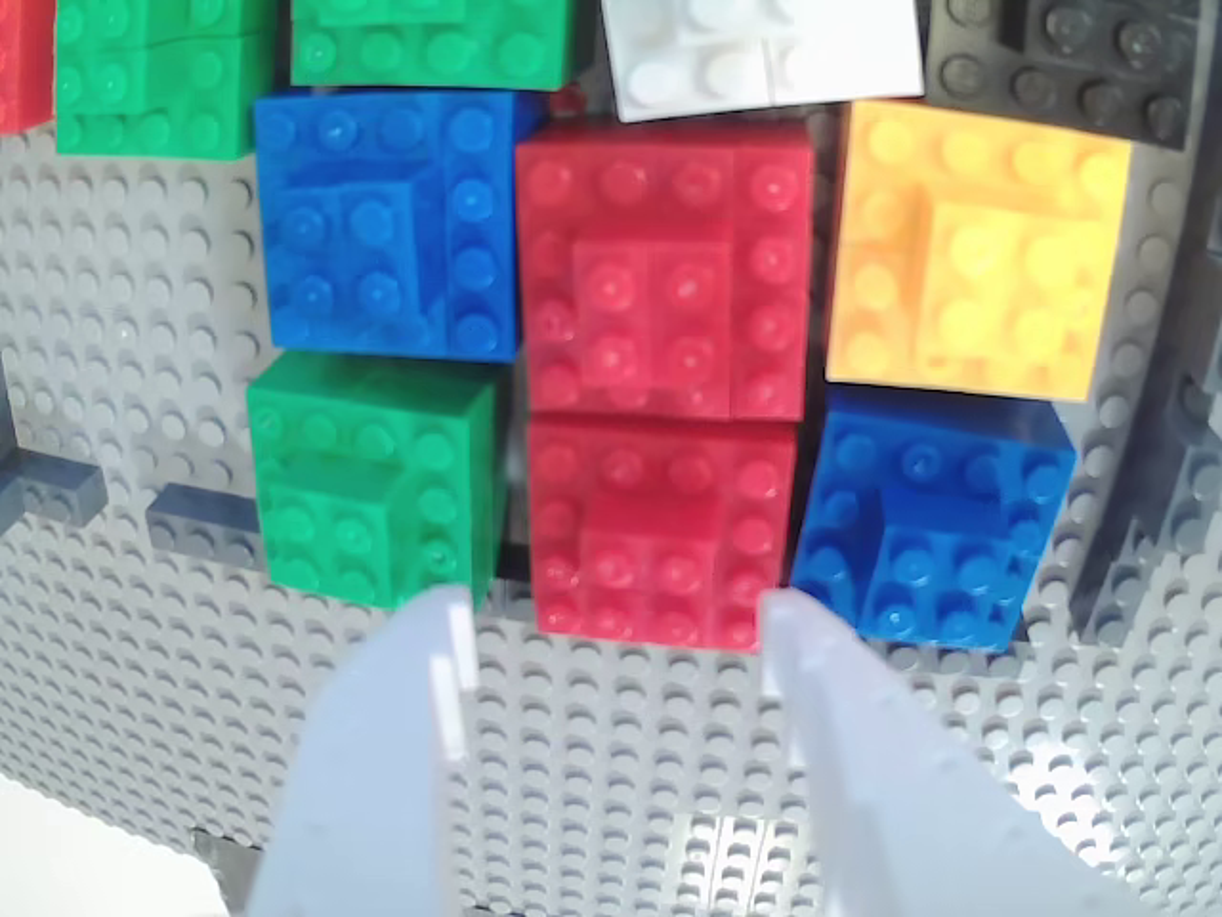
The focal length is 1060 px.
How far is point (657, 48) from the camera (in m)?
0.104
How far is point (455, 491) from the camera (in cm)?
13.1
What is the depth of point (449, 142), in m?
0.110
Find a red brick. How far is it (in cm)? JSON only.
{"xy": [657, 528], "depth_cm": 12.1}
